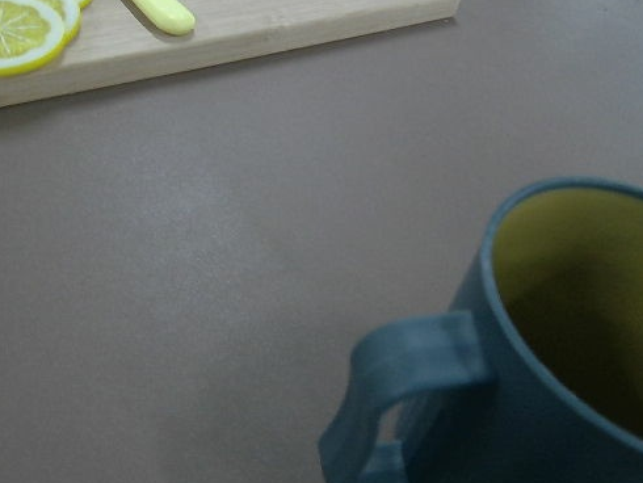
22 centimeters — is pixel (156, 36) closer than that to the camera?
Nope.
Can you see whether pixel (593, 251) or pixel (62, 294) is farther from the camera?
pixel (62, 294)
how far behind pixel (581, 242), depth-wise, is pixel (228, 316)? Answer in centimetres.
5.0
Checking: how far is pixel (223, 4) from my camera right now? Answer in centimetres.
34.9
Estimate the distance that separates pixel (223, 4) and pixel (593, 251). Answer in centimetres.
25.7
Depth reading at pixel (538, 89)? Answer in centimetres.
37.9
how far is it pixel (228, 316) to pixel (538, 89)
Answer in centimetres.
25.7
